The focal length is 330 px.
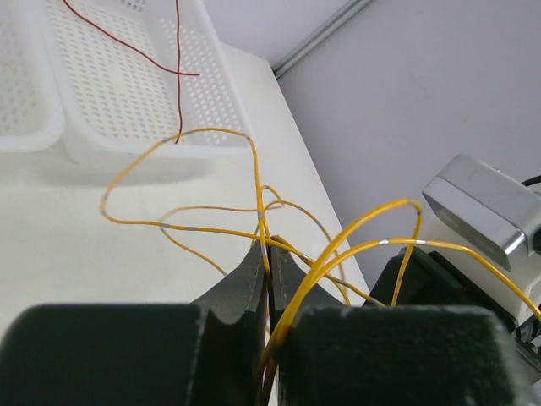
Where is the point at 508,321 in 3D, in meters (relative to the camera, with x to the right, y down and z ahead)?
(0.126, 0.055, 0.161)

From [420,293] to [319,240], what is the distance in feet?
1.68

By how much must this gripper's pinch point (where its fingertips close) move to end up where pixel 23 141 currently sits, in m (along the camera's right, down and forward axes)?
(-0.178, -0.071, 0.108)

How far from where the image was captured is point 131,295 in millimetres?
374

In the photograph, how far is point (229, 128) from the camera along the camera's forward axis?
513 millimetres

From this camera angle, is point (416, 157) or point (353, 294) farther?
point (416, 157)

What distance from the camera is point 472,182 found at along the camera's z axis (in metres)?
0.13

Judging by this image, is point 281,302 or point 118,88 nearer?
point 281,302

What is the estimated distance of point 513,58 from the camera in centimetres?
63.2

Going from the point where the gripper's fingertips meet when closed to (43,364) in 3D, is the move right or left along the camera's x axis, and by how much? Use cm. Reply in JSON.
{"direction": "left", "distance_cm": 1.8}

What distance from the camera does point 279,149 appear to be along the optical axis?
29.12 inches

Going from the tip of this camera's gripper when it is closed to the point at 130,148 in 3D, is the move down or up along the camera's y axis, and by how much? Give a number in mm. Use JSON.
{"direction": "up", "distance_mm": 78}

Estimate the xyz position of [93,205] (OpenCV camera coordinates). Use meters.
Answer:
(-0.190, -0.007, 0.385)

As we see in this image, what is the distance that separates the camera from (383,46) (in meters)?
0.78

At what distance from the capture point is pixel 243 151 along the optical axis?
1.523 feet

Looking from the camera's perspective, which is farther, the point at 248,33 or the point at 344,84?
the point at 344,84

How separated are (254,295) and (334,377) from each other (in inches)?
2.26

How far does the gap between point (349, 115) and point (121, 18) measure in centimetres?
55.8

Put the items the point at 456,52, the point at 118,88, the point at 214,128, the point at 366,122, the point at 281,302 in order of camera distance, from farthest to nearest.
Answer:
1. the point at 366,122
2. the point at 456,52
3. the point at 214,128
4. the point at 118,88
5. the point at 281,302

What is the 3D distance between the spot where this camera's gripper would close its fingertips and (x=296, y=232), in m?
0.49

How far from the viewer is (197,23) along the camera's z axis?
54.2cm

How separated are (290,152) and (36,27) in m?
0.54

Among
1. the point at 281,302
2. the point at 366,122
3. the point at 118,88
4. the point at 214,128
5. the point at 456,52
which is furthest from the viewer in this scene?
the point at 366,122

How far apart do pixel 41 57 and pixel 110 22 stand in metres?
0.27

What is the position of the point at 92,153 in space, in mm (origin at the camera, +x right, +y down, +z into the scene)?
(-192, -67, 388)

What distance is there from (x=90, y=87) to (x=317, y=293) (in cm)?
46.6

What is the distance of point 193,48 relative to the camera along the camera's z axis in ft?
1.80
